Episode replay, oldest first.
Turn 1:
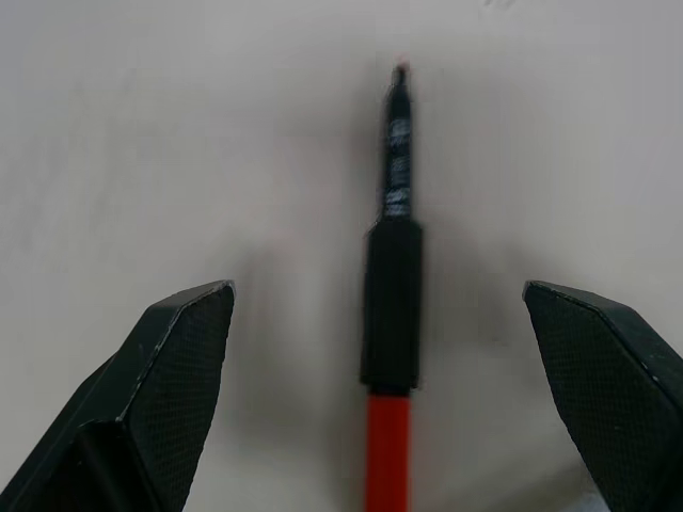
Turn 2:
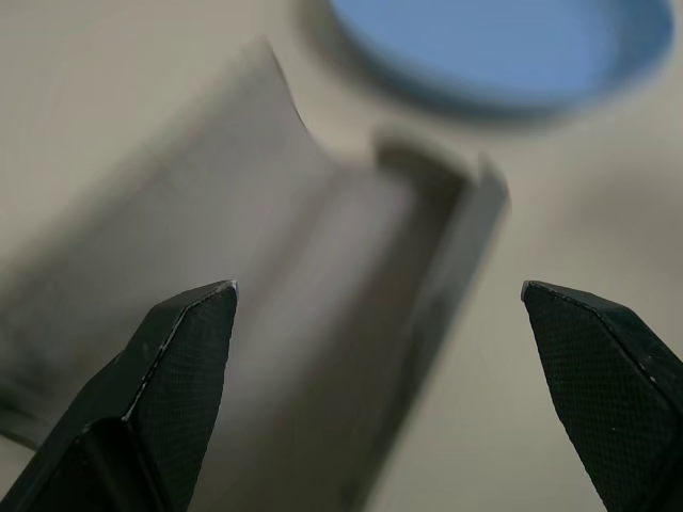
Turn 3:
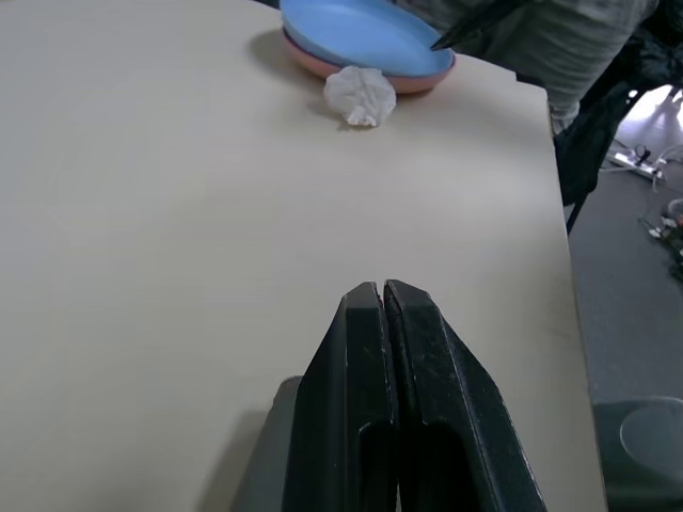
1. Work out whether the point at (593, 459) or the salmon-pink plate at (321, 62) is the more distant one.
The salmon-pink plate at (321, 62).
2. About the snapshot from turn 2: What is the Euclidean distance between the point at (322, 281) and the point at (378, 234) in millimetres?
29 millimeters.
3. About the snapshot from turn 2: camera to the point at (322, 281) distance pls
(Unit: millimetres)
150 millimeters.
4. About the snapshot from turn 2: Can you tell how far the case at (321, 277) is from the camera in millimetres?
151 millimeters.
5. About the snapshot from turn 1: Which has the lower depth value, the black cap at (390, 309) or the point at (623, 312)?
The point at (623, 312).
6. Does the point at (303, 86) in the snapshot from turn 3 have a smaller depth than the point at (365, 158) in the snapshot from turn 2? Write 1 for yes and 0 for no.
0
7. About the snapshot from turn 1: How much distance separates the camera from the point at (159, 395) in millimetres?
64 millimeters.
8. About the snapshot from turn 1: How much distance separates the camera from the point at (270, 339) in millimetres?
112 millimeters.
